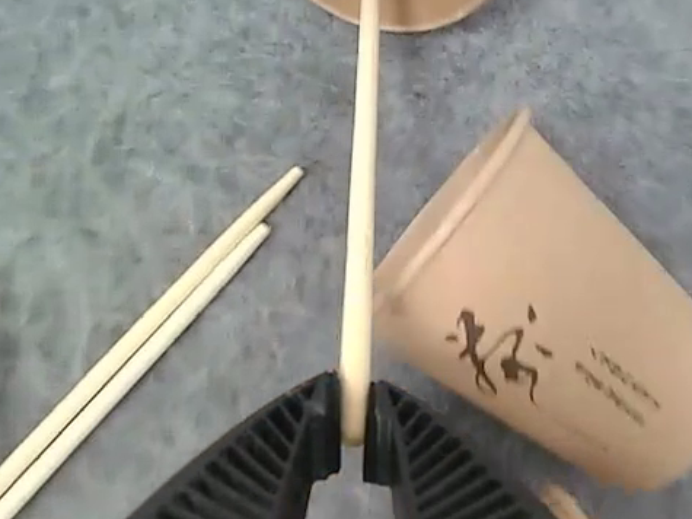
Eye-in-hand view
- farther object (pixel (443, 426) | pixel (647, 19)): Pixel (647, 19)
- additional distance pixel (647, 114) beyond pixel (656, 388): 0.084 m
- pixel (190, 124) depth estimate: 0.216 m
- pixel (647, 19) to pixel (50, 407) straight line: 0.241 m
